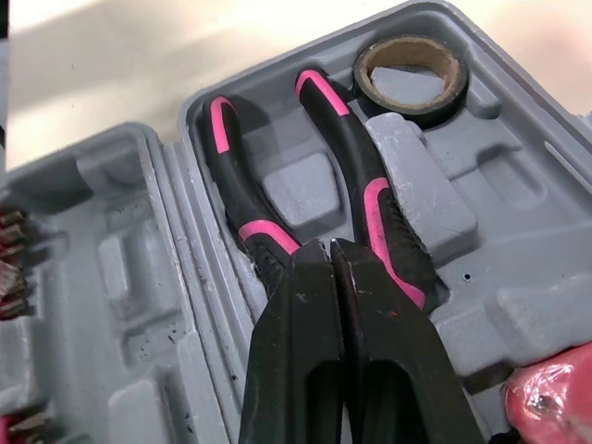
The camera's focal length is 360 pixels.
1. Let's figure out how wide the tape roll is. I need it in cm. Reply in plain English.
The tape roll: about 4.4cm.
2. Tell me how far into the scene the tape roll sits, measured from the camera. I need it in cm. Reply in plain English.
It's 14.9cm away.
